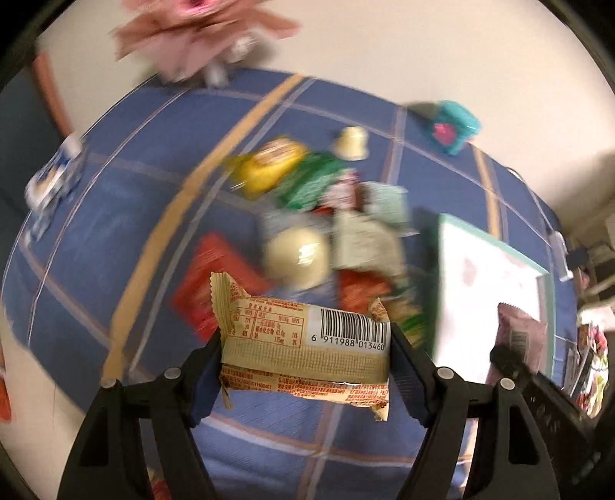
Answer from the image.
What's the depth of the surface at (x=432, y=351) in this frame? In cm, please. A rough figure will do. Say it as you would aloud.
twenty centimetres
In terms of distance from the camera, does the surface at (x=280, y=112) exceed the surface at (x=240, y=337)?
yes
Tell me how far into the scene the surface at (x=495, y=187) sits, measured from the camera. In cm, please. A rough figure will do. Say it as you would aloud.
thirty-five centimetres
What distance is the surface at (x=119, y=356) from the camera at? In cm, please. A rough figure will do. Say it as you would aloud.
seventeen centimetres
